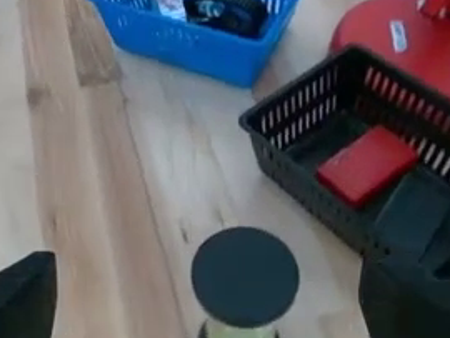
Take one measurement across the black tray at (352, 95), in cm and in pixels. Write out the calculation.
True size: about 11.4 cm
Opposite edges: (345, 242), (437, 93)
Apparent size = sqrt((437 - 345)^2 + (242 - 93)^2) = 175 px
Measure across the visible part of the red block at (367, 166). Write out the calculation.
True size: about 3.5 cm
Opposite edges: (352, 146), (383, 187)
Apparent size = sqrt((383 - 352)^2 + (187 - 146)^2) = 51 px
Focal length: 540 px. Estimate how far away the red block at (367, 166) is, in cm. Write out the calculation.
Depth = focal length * true size / apparent size = 540 * 3.5 / 51 = 37.1 cm
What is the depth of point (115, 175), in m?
0.393
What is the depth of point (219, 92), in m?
0.433
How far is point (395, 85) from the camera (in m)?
0.361
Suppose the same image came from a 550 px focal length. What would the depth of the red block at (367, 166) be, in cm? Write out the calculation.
Depth = focal length * true size / apparent size = 550 * 3.5 / 51 = 37.7 cm
